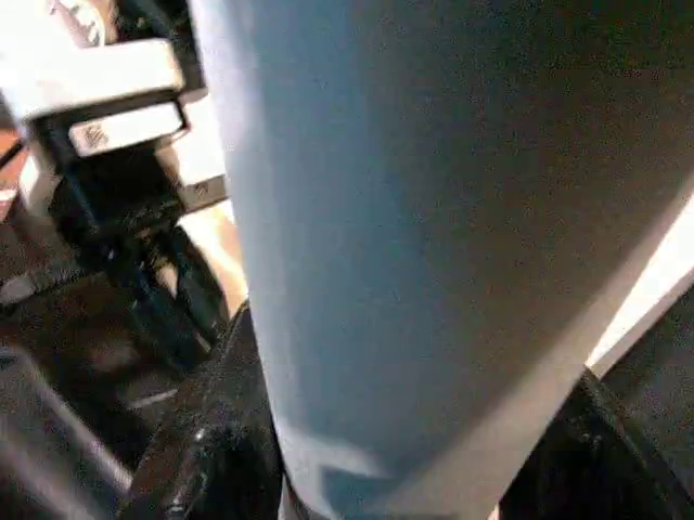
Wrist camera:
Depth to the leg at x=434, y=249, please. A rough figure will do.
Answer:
5 centimetres
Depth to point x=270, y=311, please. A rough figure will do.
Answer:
6 centimetres
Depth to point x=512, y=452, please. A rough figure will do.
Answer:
7 centimetres
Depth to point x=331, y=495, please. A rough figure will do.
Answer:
7 centimetres
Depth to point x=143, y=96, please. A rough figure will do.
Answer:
18 centimetres
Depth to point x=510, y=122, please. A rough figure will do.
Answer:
4 centimetres
